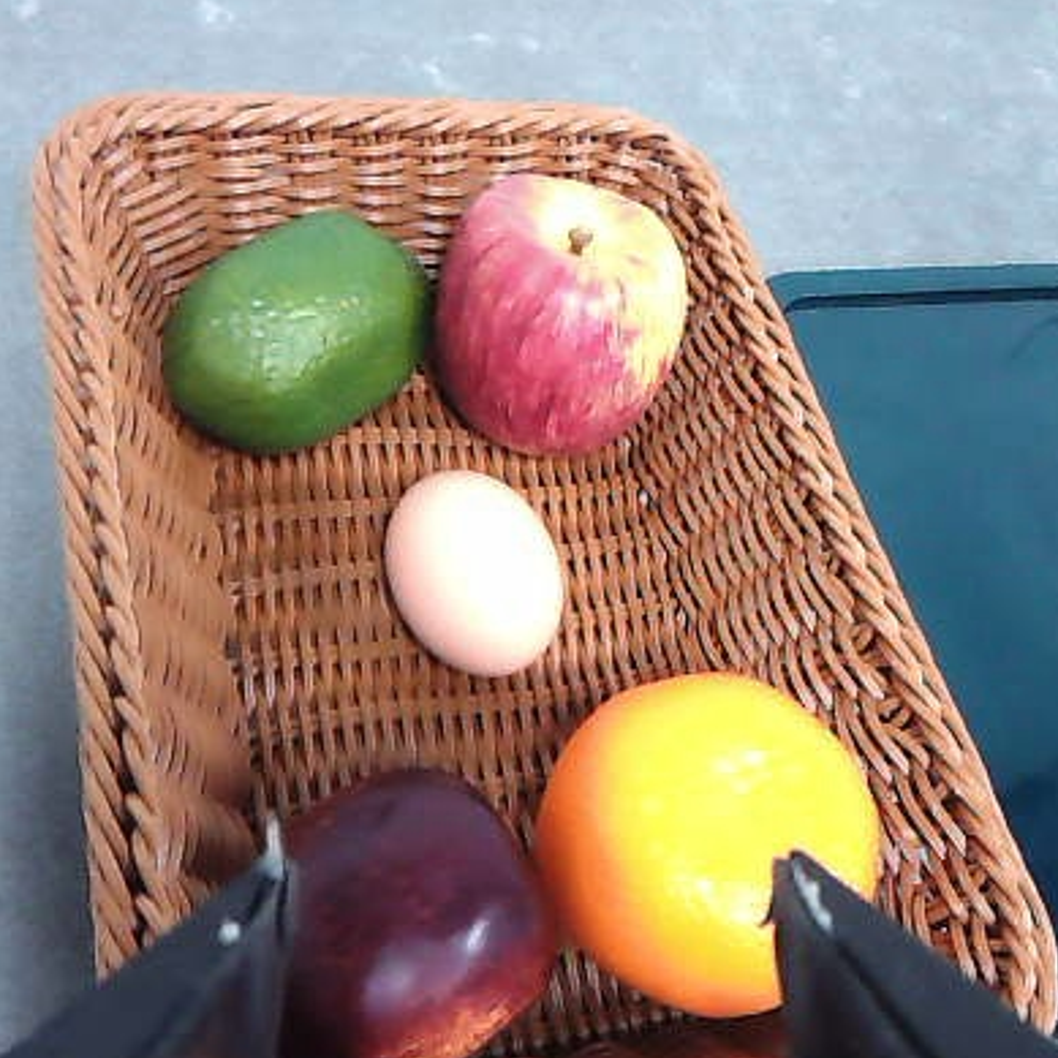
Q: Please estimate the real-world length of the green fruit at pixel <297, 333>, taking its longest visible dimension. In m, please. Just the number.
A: 0.08
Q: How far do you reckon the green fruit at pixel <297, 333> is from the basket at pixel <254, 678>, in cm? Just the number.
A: 9
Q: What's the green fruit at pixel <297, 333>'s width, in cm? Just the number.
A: 5
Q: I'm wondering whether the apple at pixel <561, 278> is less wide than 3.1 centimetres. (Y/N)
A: N
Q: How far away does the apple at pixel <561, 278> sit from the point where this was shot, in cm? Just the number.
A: 32
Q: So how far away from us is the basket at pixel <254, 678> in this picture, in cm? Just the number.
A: 32
